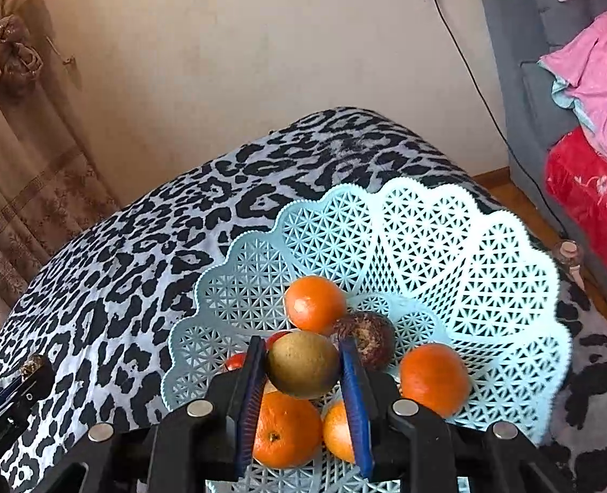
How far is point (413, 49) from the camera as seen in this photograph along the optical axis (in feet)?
3.261

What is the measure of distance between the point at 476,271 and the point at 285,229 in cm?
13.5

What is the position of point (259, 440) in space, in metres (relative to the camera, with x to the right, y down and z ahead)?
(-0.020, 0.089, 0.132)

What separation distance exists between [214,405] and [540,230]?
1328mm

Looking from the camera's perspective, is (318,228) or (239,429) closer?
(239,429)

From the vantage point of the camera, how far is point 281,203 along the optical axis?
350 millimetres

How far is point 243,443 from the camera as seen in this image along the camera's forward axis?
0.223 ft

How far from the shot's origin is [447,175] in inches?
11.40

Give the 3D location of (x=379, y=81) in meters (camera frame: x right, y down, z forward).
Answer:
(0.276, -0.602, 1.076)

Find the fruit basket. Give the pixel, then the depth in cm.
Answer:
(464, 256), 19.0 cm

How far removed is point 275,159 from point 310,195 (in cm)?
13.8

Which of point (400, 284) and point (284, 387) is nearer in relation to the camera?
point (284, 387)

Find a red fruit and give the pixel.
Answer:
[235, 361]

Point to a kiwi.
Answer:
(303,363)

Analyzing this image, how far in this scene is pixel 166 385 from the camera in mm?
161

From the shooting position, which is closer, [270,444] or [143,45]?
[270,444]

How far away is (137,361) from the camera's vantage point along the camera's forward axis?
260 millimetres

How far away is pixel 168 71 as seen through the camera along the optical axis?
102.2 centimetres

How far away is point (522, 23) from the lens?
770mm

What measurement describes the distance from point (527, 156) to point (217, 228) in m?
1.242
